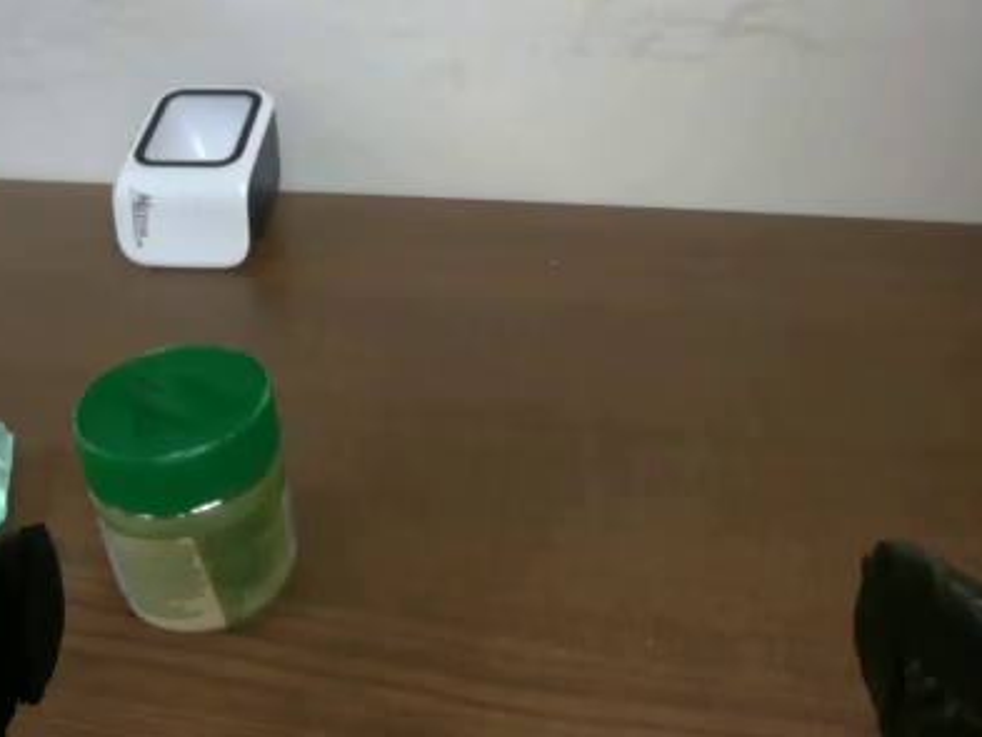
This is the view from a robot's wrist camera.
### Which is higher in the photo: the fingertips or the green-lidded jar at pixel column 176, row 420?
The green-lidded jar at pixel column 176, row 420.

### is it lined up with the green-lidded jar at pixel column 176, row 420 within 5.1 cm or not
Nope.

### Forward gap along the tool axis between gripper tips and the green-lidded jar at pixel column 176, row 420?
0.147 m.

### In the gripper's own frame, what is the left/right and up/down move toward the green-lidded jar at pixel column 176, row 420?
0.085 m left and 0.078 m down.

